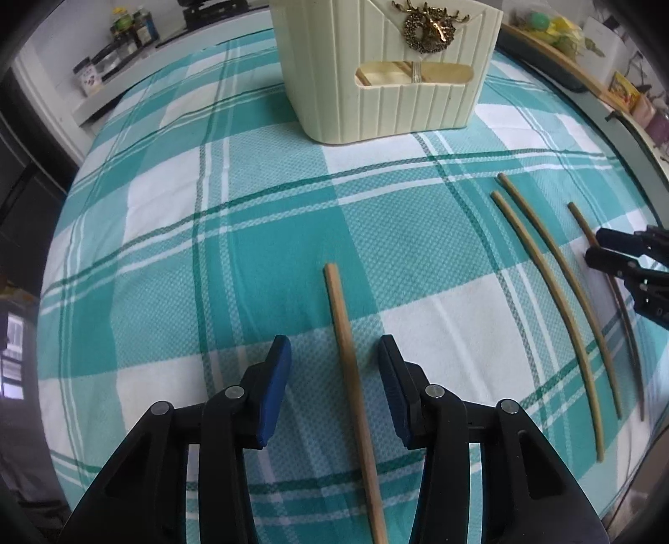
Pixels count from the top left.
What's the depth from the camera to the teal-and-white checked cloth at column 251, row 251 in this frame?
~0.143 metres

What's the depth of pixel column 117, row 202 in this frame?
~0.173 metres

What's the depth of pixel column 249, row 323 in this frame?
~0.127 metres

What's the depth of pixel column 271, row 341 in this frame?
~0.123 metres

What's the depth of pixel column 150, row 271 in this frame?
~0.142 metres

